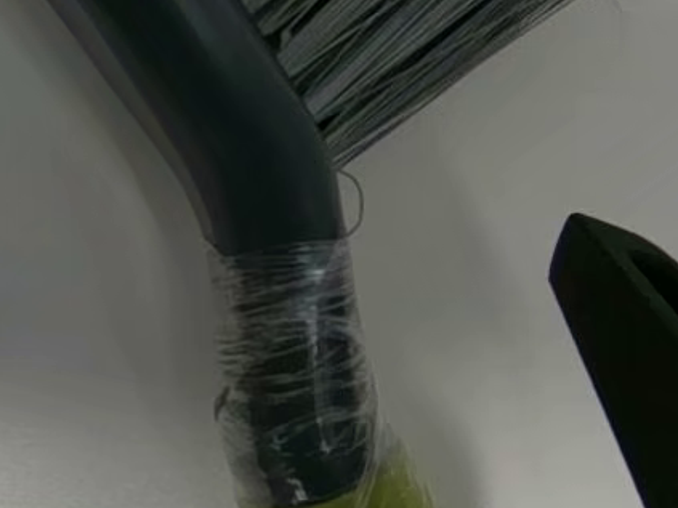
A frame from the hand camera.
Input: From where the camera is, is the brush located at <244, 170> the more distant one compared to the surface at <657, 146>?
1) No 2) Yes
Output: 1
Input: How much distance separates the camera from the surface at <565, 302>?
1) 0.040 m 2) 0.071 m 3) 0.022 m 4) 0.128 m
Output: 4
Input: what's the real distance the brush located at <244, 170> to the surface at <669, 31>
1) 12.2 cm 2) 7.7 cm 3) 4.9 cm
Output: 2
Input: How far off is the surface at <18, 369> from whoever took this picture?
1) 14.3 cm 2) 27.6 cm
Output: 1
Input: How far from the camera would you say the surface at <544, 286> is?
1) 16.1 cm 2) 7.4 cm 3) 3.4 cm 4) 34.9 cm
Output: 1
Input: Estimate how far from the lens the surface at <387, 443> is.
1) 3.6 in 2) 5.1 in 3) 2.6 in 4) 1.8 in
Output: 2
